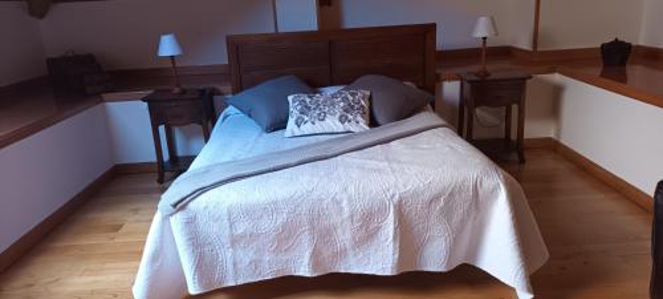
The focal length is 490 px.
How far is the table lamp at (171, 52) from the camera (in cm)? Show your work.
Edge pixels: (172, 33), (173, 92)
Actual size ≈ 39.5 cm
Size in pixels = √((173 - 172)² + (92 - 33)²) = 59 px
Depth = focal length · actual size / size in pixels = 490 · 39.5 / 59 = 328.1 cm
